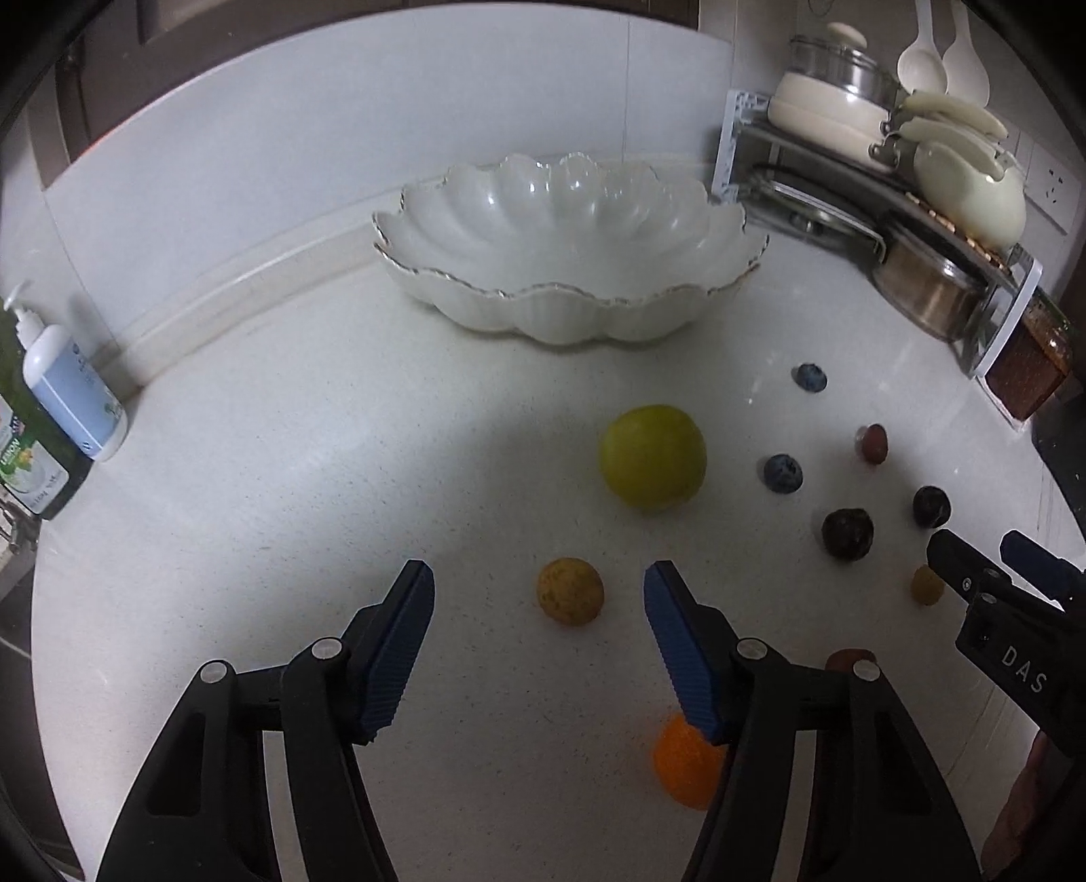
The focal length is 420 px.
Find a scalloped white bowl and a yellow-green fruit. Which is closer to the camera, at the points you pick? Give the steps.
Scalloped white bowl: pixel (567, 252), depth ≈ 32.7 cm
Yellow-green fruit: pixel (653, 448), depth ≈ 16.5 cm
Depths: 16.5 < 32.7
Closer: yellow-green fruit
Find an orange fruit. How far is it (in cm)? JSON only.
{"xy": [687, 764], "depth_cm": 10.4}
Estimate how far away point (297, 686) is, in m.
0.059
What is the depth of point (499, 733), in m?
0.138
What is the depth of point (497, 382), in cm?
24.5
